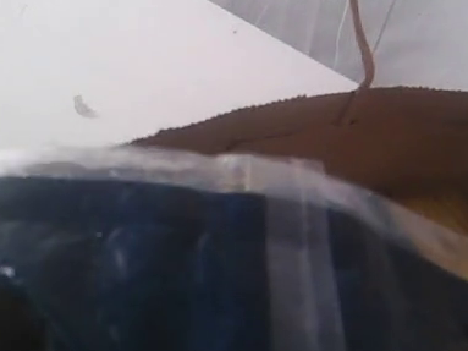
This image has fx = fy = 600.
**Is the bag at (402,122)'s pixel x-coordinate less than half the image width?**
no

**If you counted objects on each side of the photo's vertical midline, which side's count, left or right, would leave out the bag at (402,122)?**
left

